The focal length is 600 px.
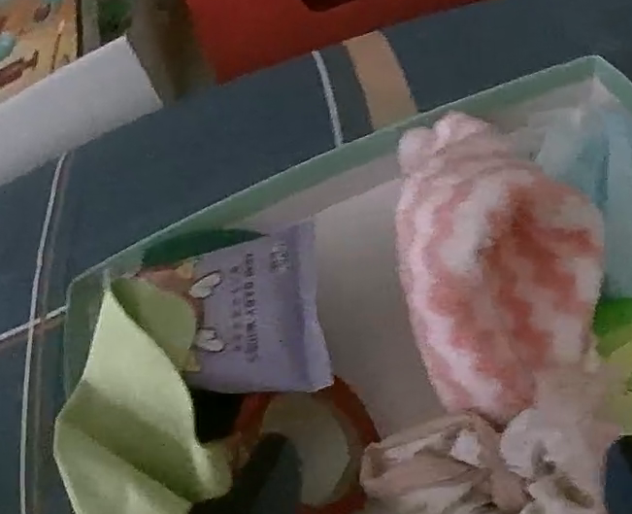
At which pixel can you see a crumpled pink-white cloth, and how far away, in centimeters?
(514, 486), 16.3 centimeters

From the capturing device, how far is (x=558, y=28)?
1.120 feet

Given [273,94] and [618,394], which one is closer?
[618,394]

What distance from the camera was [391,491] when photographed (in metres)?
0.184

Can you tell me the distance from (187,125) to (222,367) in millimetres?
234

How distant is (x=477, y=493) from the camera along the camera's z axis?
0.173 meters

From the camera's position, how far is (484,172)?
0.584ft

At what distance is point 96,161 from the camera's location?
1.315 ft

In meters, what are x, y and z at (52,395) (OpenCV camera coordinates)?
(-0.144, 0.071, 0.293)

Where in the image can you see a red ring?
[337, 457]

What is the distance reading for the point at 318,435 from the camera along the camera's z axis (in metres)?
0.227

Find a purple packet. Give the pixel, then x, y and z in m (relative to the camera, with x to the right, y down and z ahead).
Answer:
(255, 320), at (-0.021, 0.022, 0.207)

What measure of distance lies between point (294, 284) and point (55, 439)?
0.107 metres

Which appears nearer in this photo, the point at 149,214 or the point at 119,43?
the point at 149,214

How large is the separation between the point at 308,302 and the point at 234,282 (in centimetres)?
2.9

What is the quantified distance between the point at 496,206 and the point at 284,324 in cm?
8.3

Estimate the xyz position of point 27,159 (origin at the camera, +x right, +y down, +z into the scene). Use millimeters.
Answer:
(-247, -82, 459)

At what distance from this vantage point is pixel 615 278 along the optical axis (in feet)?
0.652

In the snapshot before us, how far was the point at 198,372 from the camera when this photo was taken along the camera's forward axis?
0.202m

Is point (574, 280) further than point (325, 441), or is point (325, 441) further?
point (325, 441)
